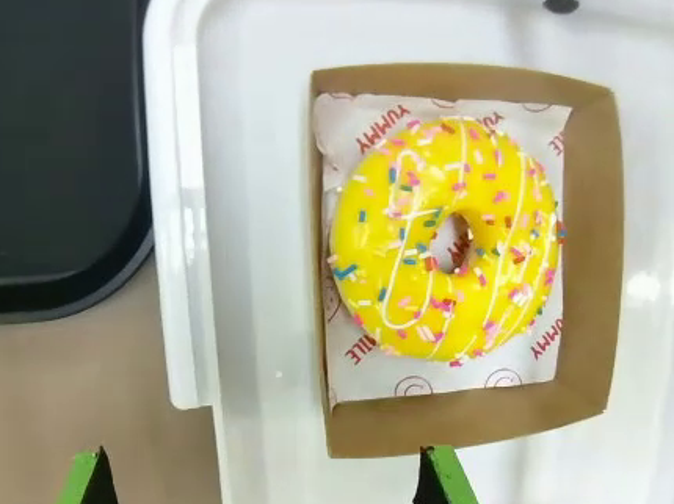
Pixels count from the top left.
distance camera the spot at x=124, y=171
21.3 cm
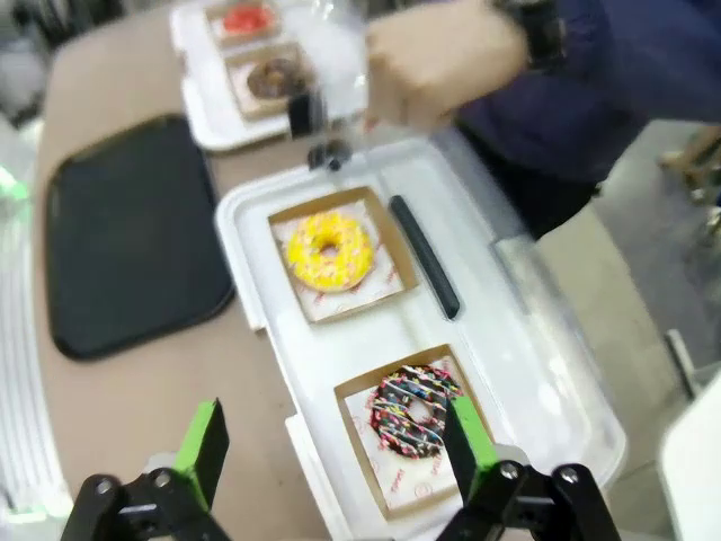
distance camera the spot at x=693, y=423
40.4 cm
